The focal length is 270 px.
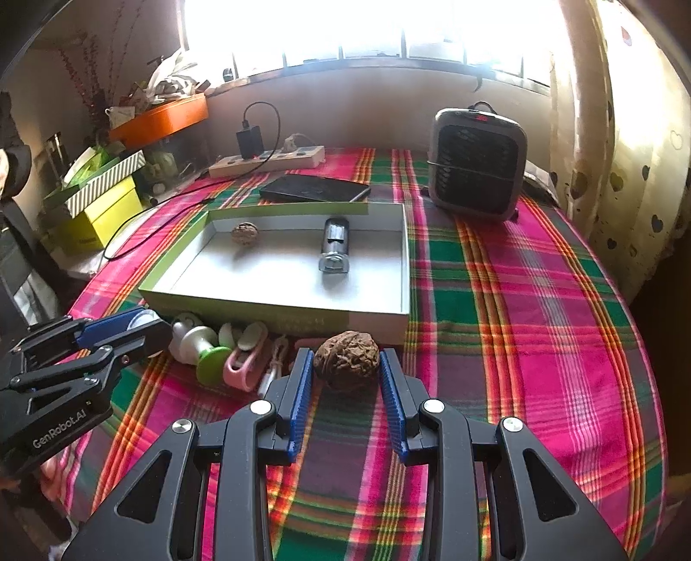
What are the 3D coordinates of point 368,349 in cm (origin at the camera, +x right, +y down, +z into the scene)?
(1.1, 2.6, 11.1)

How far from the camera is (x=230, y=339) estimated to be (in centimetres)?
17.4

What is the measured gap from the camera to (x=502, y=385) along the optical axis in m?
0.15

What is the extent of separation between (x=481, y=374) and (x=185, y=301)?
0.23 meters

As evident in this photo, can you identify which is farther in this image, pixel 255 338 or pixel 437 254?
pixel 437 254

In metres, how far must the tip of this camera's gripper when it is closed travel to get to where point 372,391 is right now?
0.05

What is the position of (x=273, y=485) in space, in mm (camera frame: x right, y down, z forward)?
(-41, 115, 122)

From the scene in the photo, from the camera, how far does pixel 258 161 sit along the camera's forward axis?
468mm

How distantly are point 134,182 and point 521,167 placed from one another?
2.591 feet

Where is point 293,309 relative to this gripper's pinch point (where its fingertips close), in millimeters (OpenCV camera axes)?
(-34, -24, 43)

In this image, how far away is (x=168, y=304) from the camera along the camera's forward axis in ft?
0.66

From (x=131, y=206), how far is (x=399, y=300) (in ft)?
1.89

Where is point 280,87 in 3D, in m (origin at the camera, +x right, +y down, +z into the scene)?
(-0.148, -0.479, 0.485)

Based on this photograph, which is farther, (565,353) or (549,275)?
(549,275)

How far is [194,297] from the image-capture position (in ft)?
0.60

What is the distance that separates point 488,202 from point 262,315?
0.27 metres

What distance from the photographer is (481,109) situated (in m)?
0.25

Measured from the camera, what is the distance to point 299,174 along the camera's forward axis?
0.44 m

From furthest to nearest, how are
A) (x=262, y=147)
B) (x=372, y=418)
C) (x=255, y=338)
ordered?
(x=262, y=147), (x=255, y=338), (x=372, y=418)

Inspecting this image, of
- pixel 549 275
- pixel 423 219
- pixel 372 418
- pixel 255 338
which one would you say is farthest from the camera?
pixel 423 219

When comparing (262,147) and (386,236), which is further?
(262,147)

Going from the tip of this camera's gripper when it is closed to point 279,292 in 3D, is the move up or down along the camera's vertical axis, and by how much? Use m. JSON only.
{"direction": "up", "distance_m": 0.034}

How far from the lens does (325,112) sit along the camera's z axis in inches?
20.23

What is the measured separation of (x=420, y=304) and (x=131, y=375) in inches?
10.52

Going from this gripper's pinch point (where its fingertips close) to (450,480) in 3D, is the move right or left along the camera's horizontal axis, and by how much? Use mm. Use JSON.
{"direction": "right", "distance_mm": 24}

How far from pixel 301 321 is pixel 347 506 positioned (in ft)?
0.41

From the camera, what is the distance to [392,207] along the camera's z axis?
261mm
